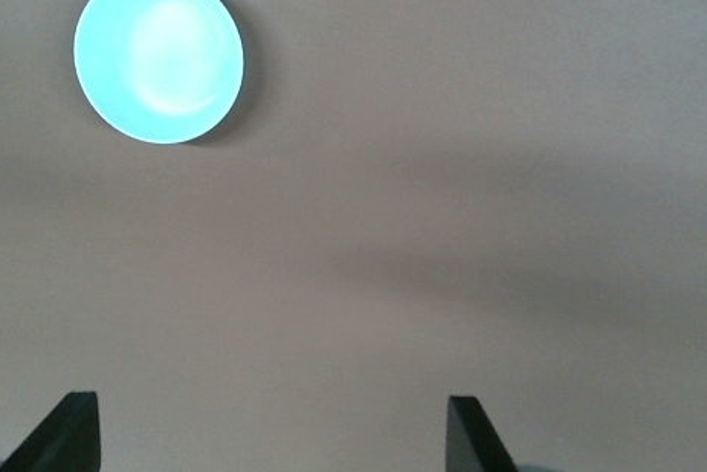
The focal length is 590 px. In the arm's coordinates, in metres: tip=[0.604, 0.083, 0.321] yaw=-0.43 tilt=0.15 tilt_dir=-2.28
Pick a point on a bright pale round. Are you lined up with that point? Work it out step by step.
Bright pale round: pixel (156, 42)
Going straight down, the gripper lands at: (317, 164)
Error right in the picture ≈ -0.121 m
Error up in the picture ≈ 0.096 m
Picture right, in the arm's axes = (cos(yaw), sin(yaw)) = (cos(-0.43), sin(-0.43)) = (0.909, -0.417)
Picture up, in the arm's axes = (-sin(yaw), cos(yaw)) = (0.417, 0.909)
Move = error right * picture right + error up * picture up = -0.121 * (0.909, -0.417) + 0.096 * (0.417, 0.909) = (-0.070, 0.138) m
Goal = tip + move = (0.604, 0.083) + (-0.070, 0.138) = (0.534, 0.221) m
Length of the move = sqrt((-0.070)^2 + 0.138^2) = 0.155 m
Lined up (within 0.02 m)? 0.155 >= 0.02, so no
